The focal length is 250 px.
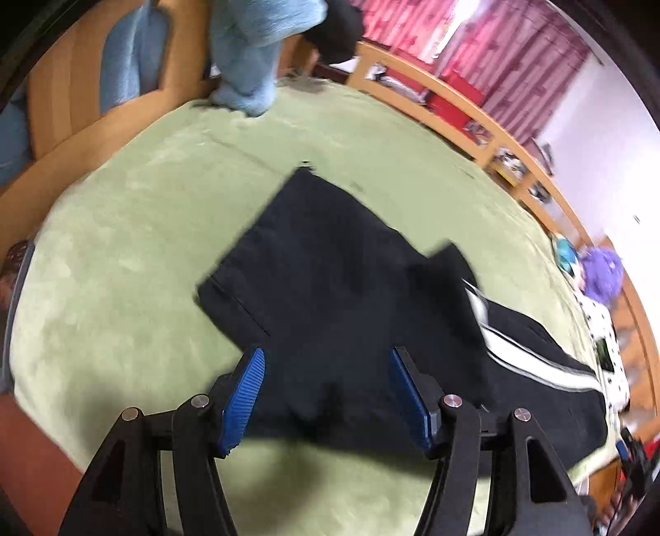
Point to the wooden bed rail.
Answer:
(474, 120)

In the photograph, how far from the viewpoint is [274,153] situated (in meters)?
0.351

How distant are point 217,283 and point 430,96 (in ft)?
7.413

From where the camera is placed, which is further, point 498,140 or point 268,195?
point 498,140

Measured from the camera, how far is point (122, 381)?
12.3 centimetres

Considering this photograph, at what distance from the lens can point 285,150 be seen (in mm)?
368

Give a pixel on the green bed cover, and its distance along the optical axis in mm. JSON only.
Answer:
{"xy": [136, 247], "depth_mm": 180}

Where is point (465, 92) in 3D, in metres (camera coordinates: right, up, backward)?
(1.160, 1.607, -1.392)

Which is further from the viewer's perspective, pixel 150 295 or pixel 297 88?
pixel 297 88

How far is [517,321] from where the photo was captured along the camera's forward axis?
32.6 centimetres

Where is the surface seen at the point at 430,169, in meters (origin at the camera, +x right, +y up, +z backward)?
(0.291, 0.325, -0.609)

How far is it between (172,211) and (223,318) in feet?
0.439

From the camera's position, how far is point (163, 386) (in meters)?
0.137

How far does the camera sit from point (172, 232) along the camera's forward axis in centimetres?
20.5

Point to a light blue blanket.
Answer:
(251, 45)

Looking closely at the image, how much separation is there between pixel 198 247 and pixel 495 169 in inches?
80.43

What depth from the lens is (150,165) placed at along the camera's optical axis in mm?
239

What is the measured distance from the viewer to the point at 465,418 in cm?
6.1

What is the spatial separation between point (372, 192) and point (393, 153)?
26.4cm

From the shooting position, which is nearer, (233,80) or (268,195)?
(268,195)
